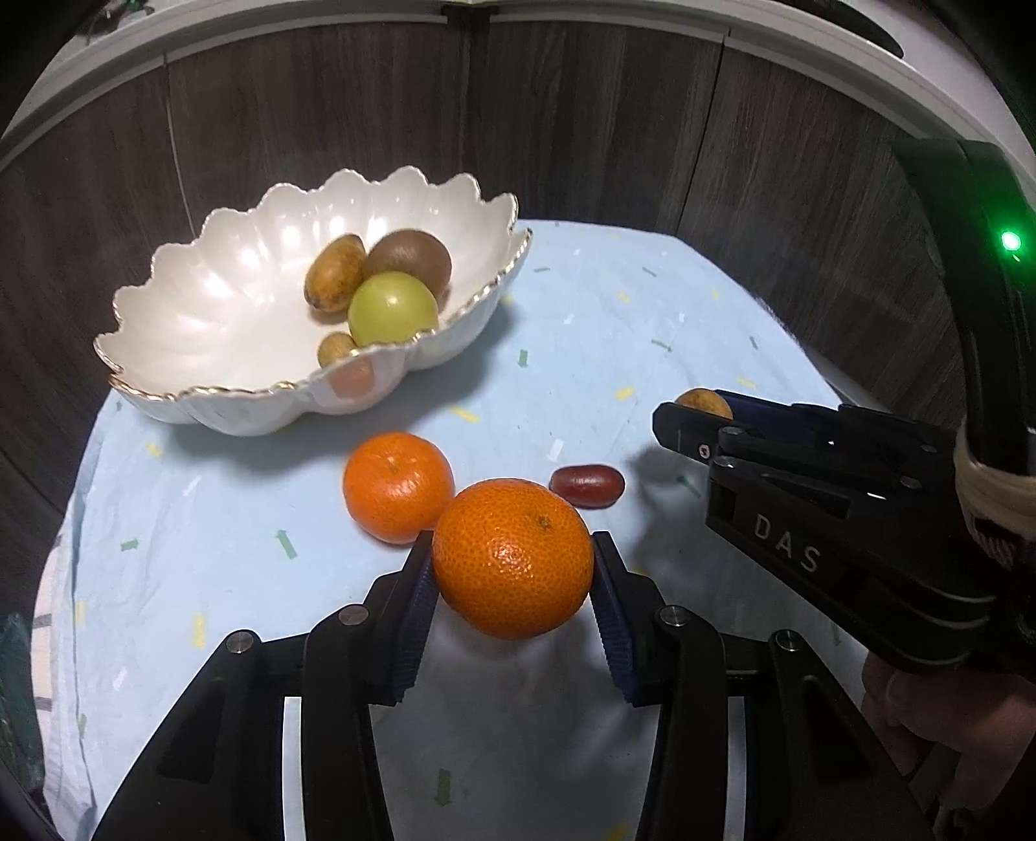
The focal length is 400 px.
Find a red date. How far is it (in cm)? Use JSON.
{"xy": [586, 486], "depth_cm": 17.1}
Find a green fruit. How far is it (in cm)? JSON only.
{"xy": [392, 309], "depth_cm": 18.1}
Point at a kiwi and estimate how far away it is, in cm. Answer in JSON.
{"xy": [410, 259], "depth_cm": 20.8}
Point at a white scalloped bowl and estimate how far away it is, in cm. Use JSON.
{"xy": [214, 324], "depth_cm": 22.4}
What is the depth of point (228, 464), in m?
0.169
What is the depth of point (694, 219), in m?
0.388
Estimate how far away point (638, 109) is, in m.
0.332
